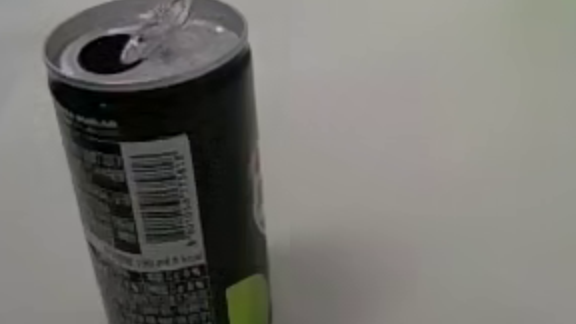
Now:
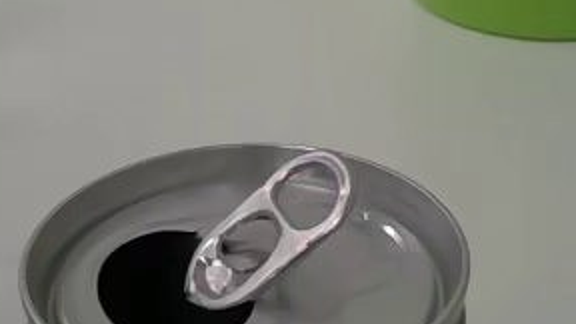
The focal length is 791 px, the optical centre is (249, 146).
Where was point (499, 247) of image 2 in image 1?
[547, 130]
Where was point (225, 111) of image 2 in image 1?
[335, 22]
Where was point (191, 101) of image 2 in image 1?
[307, 13]
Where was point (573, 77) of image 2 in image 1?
out of view
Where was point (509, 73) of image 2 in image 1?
out of view
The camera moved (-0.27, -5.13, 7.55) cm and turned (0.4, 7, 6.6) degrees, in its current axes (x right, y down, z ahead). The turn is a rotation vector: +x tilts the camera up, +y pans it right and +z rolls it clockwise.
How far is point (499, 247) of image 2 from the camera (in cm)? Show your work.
Match in image 1: (547, 130)
Lens distortion: small
Corrected for the turn = (547, 130) rotated by (-0.4, -7, -6.6) degrees = (438, 109)
Disparity in y = 109 − 247 = -138 px
Pixels from centre = 109 − 146 = -37 px
Depth = (focal length × move down − pixels from centre × move ahead) ÷ disparity = (791 × (-5.13) − (-37) × 7.55) ÷ (-138) = (-4057.83 − (-279.35)) ÷ (-138) = -3778.48 ÷ (-138) = 27.4 cm
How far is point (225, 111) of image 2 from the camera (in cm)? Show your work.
Match in image 1: (335, 22)
Lens distortion: small
Corrected for the turn = (335, 22) rotated by (-0.4, -7, -6.6) degrees = (224, 25)
Disparity in y = 25 − 111 = -86 px
Pixels from centre = 25 − 146 = -121 px
Depth = (focal length × move down − pixels from centre × move ahead) ÷ disparity = (791 × (-5.13) − (-121) × 7.55) ÷ (-86) = (-4057.83 − (-913.55)) ÷ (-86) = -3144.28 ÷ (-86) = 36.6 cm
